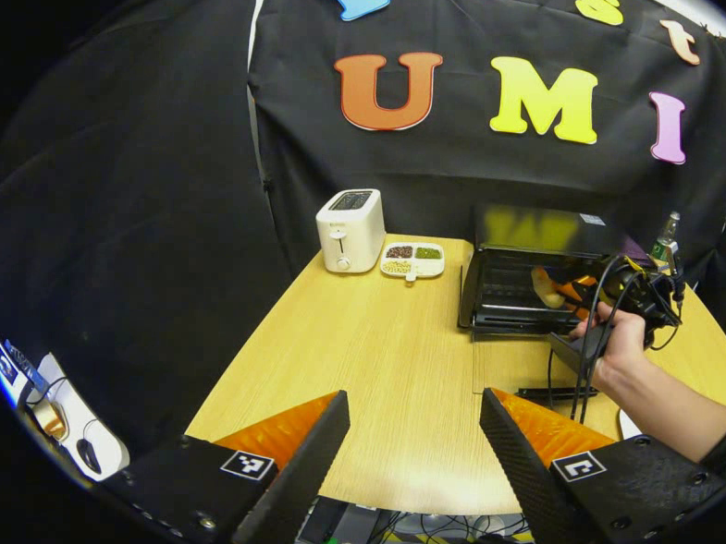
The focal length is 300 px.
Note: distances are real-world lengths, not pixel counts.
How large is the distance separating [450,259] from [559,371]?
0.388 m

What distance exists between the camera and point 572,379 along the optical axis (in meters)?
0.343

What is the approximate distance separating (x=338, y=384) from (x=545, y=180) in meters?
0.781

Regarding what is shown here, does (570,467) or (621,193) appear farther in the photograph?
(621,193)

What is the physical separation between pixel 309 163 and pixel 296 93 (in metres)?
0.250

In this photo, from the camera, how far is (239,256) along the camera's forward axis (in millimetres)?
832

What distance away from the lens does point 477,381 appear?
1.258ft

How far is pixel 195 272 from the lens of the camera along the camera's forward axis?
2.301ft

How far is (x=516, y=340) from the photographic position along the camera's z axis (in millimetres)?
437

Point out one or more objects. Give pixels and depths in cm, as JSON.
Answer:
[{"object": "wooden bench", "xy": [379, 367], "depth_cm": 43.1}]

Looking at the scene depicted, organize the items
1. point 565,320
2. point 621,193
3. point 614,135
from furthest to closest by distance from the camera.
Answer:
point 621,193 → point 614,135 → point 565,320

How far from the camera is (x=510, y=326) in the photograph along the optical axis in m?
0.435

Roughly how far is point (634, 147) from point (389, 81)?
757mm

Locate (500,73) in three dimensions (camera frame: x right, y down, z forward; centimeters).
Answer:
(33.7, -62.7, 56.7)

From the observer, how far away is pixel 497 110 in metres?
0.632

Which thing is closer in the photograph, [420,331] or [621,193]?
[420,331]

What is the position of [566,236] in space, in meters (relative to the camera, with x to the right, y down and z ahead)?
(0.320, -0.065, 0.386)

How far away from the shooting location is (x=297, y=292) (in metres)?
0.608
